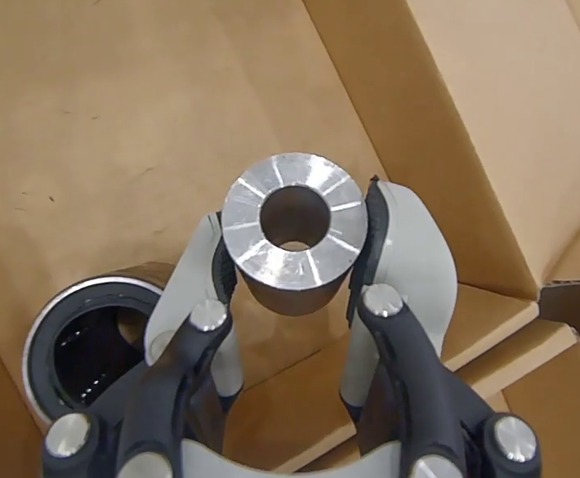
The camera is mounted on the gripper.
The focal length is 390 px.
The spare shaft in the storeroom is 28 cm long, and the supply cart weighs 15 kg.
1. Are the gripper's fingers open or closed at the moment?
The fingers are partly open, closed around an object between them.
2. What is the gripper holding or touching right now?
It is holding a thick-walled, silvery metal cylinder with a hole through the middle.
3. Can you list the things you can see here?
Gripper, two hollow cylinders, cardboard
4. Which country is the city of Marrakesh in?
Morocco
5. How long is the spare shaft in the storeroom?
The spare shaft is 28 cm long.
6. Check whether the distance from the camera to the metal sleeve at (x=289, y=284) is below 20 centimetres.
yes
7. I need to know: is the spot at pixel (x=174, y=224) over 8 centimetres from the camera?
yes
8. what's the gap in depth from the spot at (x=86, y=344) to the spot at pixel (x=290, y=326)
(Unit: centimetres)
6.7
